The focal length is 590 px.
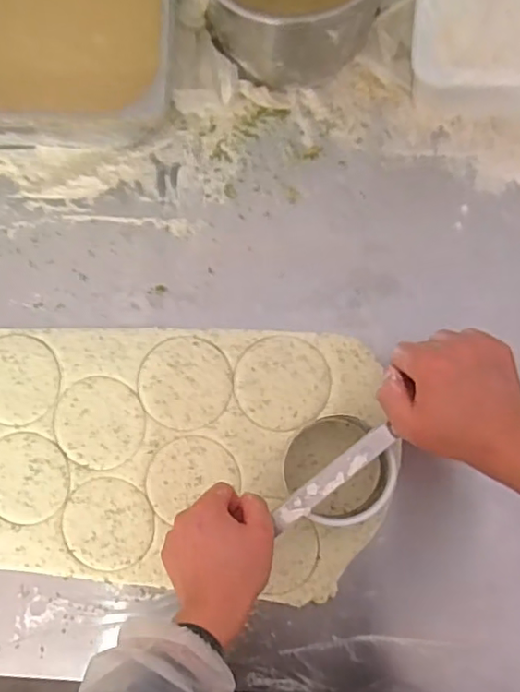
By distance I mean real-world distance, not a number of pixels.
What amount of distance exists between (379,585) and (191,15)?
0.655 metres

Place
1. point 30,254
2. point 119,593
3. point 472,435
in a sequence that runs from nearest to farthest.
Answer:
1. point 472,435
2. point 119,593
3. point 30,254

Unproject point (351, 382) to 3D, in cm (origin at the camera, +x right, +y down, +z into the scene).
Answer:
(9.1, 4.2, 62.4)

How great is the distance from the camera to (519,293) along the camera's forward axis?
0.660 meters

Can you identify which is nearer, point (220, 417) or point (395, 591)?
point (220, 417)

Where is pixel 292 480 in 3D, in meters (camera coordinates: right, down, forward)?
(0.032, 0.141, 0.602)

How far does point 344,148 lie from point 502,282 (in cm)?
21.6

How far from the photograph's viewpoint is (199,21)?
2.070ft

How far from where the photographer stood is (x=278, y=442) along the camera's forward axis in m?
0.606

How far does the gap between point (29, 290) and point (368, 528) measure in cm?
44.3

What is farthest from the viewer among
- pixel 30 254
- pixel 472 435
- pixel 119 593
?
pixel 30 254

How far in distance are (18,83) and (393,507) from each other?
65.7 cm

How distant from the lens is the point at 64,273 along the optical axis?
645 millimetres

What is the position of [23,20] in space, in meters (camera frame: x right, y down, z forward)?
(-0.264, -0.351, 0.689)

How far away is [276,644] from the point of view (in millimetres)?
584

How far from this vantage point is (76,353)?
615mm

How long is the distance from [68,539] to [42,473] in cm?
7.6

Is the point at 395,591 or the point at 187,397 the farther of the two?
the point at 395,591

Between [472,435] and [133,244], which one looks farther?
[133,244]

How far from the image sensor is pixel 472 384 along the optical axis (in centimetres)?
50.8

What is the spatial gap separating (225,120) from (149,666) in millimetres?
553

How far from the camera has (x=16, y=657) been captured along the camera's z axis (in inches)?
22.44

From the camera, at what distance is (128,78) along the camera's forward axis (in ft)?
2.279
